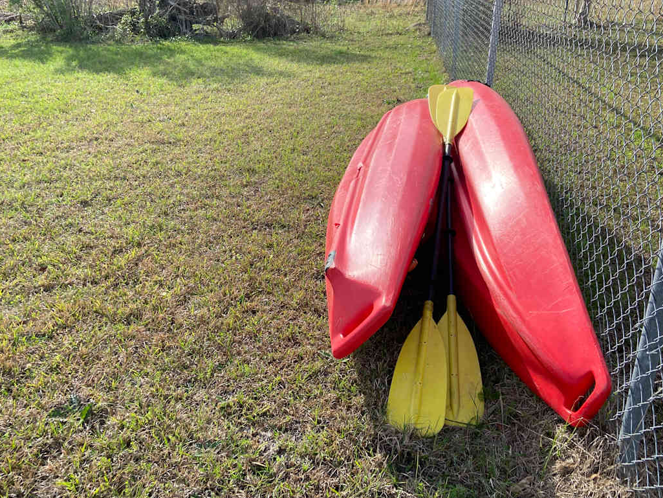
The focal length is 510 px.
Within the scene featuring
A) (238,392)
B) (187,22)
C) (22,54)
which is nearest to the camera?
(238,392)

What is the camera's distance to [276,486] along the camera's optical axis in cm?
193

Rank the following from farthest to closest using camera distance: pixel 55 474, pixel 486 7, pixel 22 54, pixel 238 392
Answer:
pixel 22 54 → pixel 486 7 → pixel 238 392 → pixel 55 474

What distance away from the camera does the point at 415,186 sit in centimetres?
260

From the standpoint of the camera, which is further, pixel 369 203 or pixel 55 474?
pixel 369 203

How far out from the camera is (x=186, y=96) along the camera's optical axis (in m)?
6.72

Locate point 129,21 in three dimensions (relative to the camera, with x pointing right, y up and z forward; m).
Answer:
(-4.34, 4.90, 10.77)

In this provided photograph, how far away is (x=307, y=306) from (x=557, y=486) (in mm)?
1481

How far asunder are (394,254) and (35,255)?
2427mm

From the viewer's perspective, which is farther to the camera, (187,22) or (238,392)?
(187,22)

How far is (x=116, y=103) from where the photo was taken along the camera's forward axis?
6316mm

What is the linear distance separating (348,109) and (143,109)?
249cm

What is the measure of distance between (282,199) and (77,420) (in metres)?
2.24

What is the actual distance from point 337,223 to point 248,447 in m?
1.20

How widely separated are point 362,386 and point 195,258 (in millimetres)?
1493

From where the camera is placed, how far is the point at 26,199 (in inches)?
156

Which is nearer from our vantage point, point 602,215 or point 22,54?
point 602,215

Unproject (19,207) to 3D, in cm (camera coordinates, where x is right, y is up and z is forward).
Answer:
(-237, 32, 387)

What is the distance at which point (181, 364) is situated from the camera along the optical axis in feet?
8.12

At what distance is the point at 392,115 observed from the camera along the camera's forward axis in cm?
364

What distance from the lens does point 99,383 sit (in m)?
2.36

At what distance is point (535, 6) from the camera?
3.69 metres

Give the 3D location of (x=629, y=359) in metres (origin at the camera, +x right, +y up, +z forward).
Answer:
(1.20, -0.44, 2.06)
